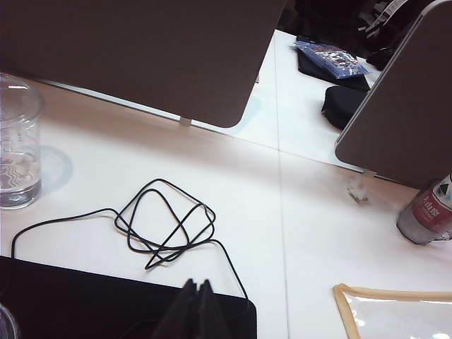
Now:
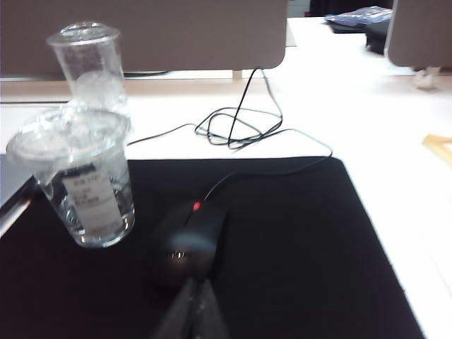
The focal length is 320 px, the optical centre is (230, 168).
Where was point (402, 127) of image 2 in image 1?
[322, 259]
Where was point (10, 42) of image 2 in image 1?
out of view
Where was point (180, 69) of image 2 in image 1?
[122, 98]
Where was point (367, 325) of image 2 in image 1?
out of view
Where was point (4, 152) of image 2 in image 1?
out of view
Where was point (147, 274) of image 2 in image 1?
out of view
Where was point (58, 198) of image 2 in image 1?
out of view
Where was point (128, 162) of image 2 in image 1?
[24, 268]
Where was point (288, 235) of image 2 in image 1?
out of view
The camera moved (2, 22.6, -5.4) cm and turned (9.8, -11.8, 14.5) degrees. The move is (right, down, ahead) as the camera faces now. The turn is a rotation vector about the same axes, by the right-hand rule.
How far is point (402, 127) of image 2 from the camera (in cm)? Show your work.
In image 1: (322, 259)
Lens distortion: small
Without the rotation = (322, 259) rotated by (-9.8, 11.8, -14.5) degrees = (439, 294)
Shift in y = 294 - 127 = 167 px
Pixels from centre = 294 - 168 = 126 px
Depth = (focal length * move down - pixels from centre * move ahead) / shift = (320 * 22.6 - 126 * (-5.4)) / 167 = (7232 - (-680.4)) / 167 = 7912.4 / 167 = 47.4 cm
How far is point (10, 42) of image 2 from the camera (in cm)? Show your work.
In image 1: out of view, so can't triangulate
Depth by eye ≈ 69.1 cm
